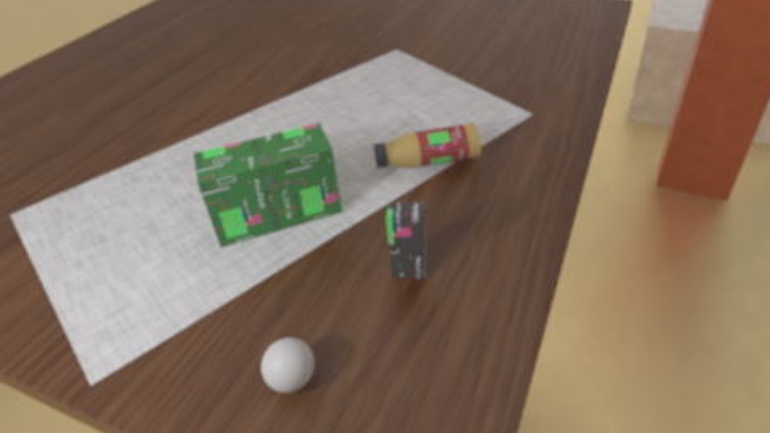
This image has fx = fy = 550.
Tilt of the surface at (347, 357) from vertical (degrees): 90
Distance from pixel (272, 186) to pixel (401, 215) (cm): 15.7
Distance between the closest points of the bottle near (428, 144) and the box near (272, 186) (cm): 6.0
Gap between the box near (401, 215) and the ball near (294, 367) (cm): 11.6
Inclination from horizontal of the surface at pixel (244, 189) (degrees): 90
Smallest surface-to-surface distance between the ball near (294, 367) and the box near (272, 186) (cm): 16.3
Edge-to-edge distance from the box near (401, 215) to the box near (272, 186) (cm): 9.9
